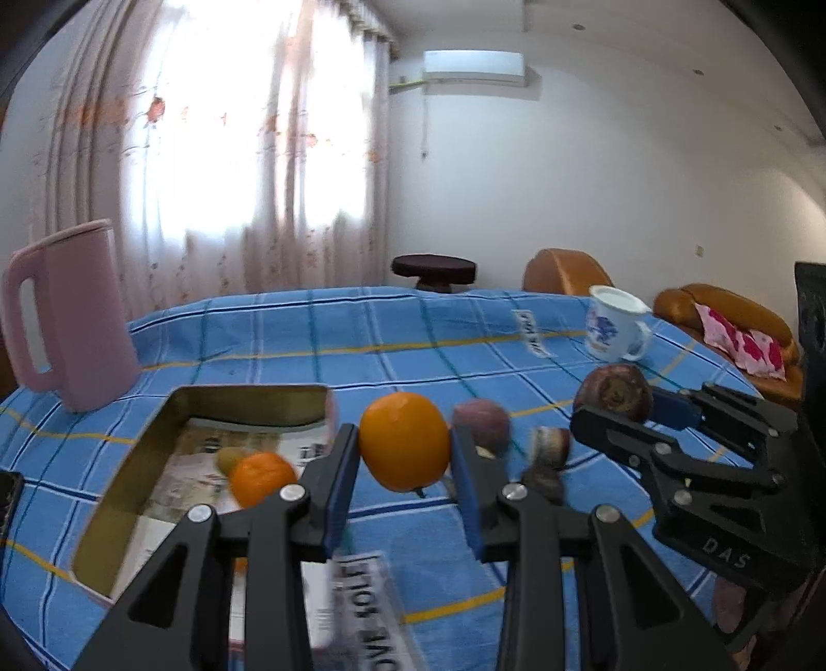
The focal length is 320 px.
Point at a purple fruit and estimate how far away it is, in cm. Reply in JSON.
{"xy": [483, 419], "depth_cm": 21.7}
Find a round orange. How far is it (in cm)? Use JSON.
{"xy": [404, 440], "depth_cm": 10.6}
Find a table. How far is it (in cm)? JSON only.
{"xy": [362, 331], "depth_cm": 40.8}
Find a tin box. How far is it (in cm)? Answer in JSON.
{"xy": [248, 395], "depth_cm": 24.0}
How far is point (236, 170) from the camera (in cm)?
100.1
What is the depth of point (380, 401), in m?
0.116
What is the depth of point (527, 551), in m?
0.055
